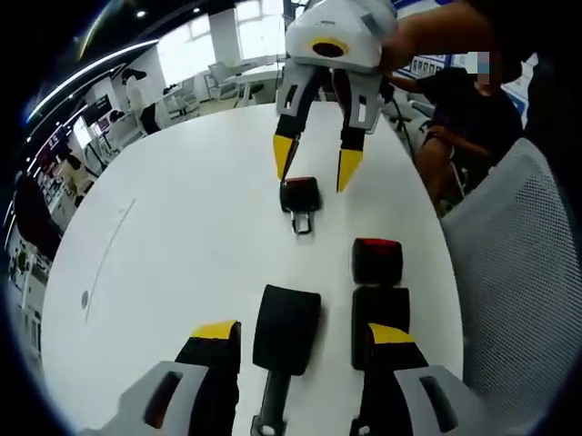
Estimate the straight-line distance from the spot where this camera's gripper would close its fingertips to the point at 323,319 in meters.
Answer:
0.064

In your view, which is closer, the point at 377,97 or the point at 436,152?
the point at 377,97

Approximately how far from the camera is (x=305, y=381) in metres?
0.137

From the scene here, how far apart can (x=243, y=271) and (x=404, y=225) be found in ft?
0.678

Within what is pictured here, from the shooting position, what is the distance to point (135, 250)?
225mm

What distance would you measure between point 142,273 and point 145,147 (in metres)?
0.522

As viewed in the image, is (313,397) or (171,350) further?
(171,350)

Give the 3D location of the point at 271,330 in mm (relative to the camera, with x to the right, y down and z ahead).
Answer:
(-23, 81, 143)

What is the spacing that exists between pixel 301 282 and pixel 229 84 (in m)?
3.002

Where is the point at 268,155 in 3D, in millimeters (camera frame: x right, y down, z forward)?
(-55, -135, 325)

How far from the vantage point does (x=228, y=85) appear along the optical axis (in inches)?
80.10

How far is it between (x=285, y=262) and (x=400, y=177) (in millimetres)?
231

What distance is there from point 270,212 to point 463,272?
0.277 metres

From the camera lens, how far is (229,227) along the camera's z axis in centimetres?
23.8

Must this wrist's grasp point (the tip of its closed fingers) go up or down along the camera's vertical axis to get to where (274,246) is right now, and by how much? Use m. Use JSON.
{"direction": "up", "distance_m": 0.041}

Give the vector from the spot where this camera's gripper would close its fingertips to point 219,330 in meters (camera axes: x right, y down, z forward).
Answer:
(-0.045, -0.007, -0.030)

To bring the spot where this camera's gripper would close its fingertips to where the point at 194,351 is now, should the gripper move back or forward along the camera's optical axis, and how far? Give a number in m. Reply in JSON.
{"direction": "back", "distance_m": 0.051}

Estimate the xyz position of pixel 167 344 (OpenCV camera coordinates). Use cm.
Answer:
(-14.8, 12.8, 15.2)

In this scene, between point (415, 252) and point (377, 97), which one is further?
point (415, 252)

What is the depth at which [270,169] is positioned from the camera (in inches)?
11.85

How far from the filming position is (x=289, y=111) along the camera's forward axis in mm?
171

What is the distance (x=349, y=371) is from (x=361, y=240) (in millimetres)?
132

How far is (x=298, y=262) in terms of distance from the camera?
207 millimetres

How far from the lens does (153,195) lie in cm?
29.4

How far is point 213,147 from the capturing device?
368 millimetres

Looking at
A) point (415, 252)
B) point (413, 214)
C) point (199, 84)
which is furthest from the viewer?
point (199, 84)

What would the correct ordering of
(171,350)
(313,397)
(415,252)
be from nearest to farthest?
1. (313,397)
2. (171,350)
3. (415,252)
